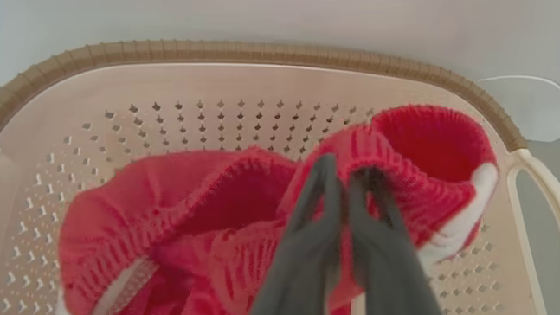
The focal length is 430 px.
- distance camera the basket at (x=220, y=49)
- 24.5 centimeters
